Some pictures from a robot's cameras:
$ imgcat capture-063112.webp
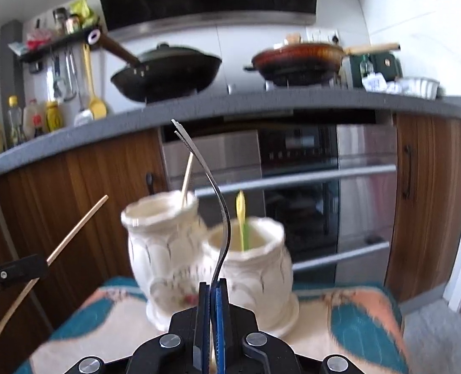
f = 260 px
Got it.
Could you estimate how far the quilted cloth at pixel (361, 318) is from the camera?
The depth of the quilted cloth at pixel (361, 318) is 248 millimetres.
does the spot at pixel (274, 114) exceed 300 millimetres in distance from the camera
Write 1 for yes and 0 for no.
1
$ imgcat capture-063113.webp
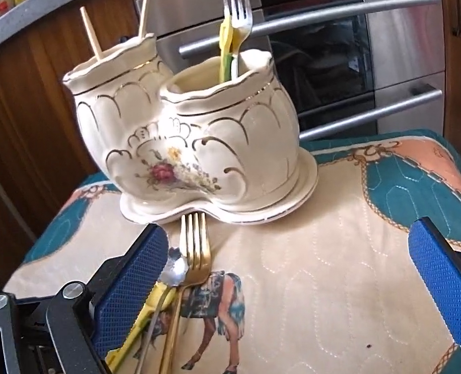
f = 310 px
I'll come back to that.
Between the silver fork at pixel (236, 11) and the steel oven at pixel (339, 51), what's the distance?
In the real scene, the silver fork at pixel (236, 11) and the steel oven at pixel (339, 51) are separated by 364 millimetres, point to point.
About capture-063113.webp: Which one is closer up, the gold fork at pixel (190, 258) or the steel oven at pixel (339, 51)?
Depth-wise, of the gold fork at pixel (190, 258) and the steel oven at pixel (339, 51), the nearer is the gold fork.
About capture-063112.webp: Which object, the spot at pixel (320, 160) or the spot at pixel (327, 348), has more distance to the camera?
Ranking the spot at pixel (320, 160) and the spot at pixel (327, 348) by depth, the farther comes out as the spot at pixel (320, 160).
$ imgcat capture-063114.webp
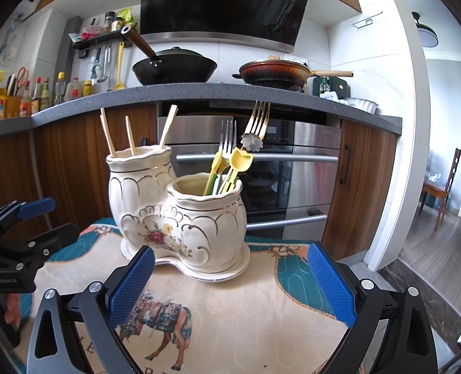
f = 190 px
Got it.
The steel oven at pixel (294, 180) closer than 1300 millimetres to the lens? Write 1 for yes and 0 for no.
1
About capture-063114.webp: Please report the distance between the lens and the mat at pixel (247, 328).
The depth of the mat at pixel (247, 328) is 149 millimetres.
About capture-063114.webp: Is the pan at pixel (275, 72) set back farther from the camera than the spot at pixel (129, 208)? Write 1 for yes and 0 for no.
1
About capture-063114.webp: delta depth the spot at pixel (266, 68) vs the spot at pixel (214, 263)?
From the viewpoint, the spot at pixel (266, 68) is farther than the spot at pixel (214, 263) by approximately 452 millimetres.
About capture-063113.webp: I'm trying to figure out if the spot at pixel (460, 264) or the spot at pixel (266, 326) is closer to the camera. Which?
Measured from the camera, the closer of the spot at pixel (460, 264) and the spot at pixel (266, 326) is the spot at pixel (460, 264).
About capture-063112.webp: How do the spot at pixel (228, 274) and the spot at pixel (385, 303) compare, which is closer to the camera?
Between the spot at pixel (228, 274) and the spot at pixel (385, 303), the one that comes first in depth is the spot at pixel (228, 274).
